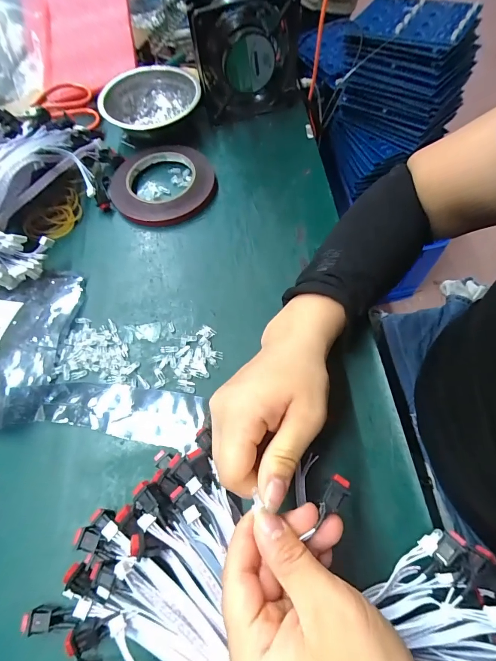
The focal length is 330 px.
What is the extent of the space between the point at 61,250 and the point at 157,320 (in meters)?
0.15

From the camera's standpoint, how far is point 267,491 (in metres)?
0.18

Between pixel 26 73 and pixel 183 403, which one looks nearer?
pixel 183 403

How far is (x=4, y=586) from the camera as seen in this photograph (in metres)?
0.24

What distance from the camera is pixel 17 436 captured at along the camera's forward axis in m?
0.28

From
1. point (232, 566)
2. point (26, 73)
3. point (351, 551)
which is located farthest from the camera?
point (26, 73)

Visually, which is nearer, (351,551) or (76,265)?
(351,551)

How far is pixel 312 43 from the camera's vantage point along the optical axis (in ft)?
2.54

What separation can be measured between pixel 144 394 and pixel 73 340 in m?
0.09

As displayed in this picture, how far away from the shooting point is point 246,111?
0.45 metres

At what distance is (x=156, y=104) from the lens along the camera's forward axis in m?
0.47

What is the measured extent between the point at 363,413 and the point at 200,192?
0.962 feet

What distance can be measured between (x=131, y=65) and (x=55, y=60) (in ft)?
0.38

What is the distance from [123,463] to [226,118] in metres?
0.44

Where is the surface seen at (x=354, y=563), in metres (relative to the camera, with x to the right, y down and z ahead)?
(0.074, 0.161, 0.229)

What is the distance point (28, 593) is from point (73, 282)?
0.840 feet

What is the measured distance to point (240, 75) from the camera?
0.40m

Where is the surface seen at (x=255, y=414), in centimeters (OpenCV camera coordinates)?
(0.4, 4.8, 19.0)

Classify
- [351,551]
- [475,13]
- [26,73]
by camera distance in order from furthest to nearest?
[475,13], [26,73], [351,551]

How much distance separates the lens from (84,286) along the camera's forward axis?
0.34 m

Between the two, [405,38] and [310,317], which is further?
[405,38]

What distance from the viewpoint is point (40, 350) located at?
0.982 ft

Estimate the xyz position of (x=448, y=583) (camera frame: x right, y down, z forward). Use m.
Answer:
(0.128, 0.161, 0.210)
